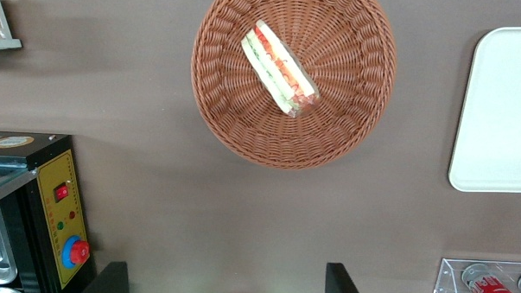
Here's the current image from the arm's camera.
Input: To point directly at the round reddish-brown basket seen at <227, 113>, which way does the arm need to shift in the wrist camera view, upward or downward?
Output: up
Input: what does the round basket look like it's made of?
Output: woven wicker or rattan
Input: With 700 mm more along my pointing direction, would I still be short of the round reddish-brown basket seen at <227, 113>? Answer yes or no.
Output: no
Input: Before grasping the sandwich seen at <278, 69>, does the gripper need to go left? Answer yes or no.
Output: no
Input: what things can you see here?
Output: basket, wrapped sandwich, white tray, black and yellow machine, red can in a clear container
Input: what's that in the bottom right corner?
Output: it's a red can, partly in view, in a clear container.
